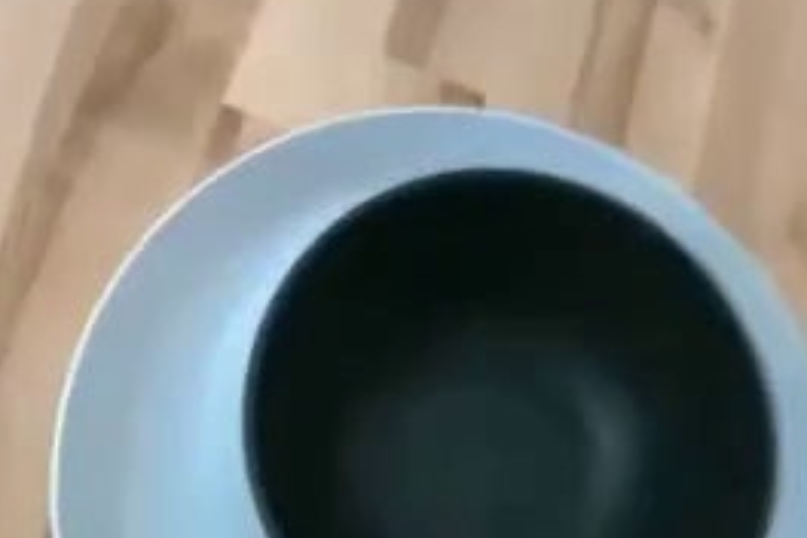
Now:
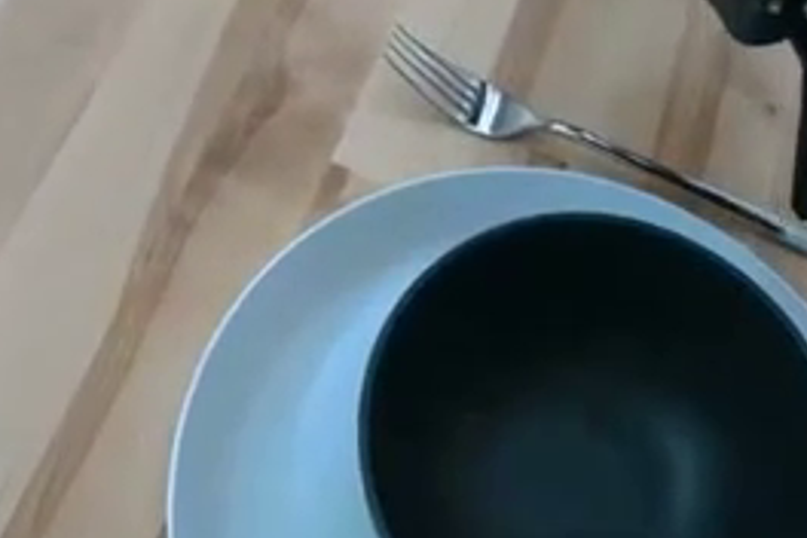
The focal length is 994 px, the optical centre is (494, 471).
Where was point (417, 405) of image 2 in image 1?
[313, 384]
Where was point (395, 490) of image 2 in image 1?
[289, 483]
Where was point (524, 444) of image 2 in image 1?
[437, 414]
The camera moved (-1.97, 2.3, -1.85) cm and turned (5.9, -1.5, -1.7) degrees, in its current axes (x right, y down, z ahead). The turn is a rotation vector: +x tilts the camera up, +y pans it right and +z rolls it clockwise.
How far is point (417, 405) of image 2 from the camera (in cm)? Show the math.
In image 1: (313, 384)
Lens distortion: small
With the camera's turn undone = (313, 384) rotated by (-5.9, 1.5, 1.7) degrees = (342, 482)
Parallax in y = 482 - 405 = 77 px
Pixels from centre = 482 - 471 = 11 px
Depth = (focal length × move down - pixels from centre × move ahead) / parallax = (994 × 2.3 - 11 × (-1.85)) / 77 = (2286.2 - (-20.35)) / 77 = 2306.55 / 77 = 30.0 cm
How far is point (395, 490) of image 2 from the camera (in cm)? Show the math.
In image 1: (289, 483)
Lens distortion: small
With the camera's turn undone = (289, 483) rotated by (-5.9, 1.5, 1.7) degrees = (313, 580)
Parallax in y = 580 - 490 = 90 px
Pixels from centre = 580 - 471 = 109 px
Depth = (focal length × move down - pixels from centre × move ahead) / parallax = (994 × 2.3 - 109 × (-1.85)) / 90 = (2286.2 - (-201.65)) / 90 = 2487.85 / 90 = 27.6 cm
